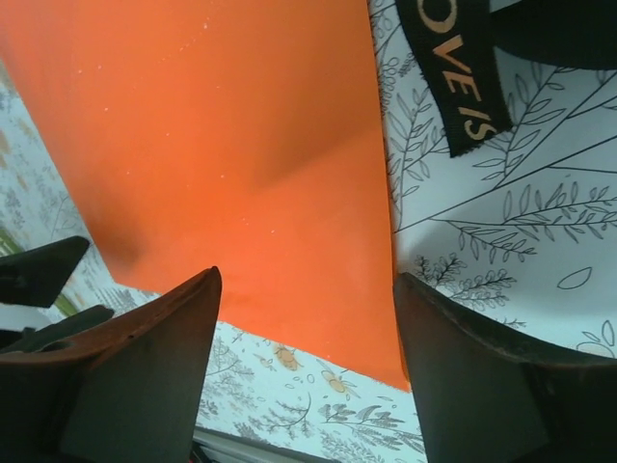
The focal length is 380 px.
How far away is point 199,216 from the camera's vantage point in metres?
0.219

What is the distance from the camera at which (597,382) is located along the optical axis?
0.150 feet

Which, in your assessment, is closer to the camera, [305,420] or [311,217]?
[311,217]

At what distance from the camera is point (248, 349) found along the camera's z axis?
272mm

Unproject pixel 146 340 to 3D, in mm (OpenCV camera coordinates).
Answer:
(-37, 24, 84)

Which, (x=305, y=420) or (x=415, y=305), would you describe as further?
(x=305, y=420)

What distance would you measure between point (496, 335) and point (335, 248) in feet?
0.299

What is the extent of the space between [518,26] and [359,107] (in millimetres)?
50

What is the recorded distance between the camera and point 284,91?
0.141 m

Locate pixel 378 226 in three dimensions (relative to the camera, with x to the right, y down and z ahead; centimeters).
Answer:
(2.6, -0.1, 14.8)

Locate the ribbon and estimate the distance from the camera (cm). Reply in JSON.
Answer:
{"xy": [453, 72], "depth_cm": 10.5}

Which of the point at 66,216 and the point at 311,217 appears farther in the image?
the point at 66,216

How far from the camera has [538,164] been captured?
10.4cm

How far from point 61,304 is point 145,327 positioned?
1.846ft

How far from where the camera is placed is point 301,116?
0.143 meters

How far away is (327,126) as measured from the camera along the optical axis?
0.138m

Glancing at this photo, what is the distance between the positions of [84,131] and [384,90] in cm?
21.6

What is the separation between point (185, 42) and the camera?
0.157 metres
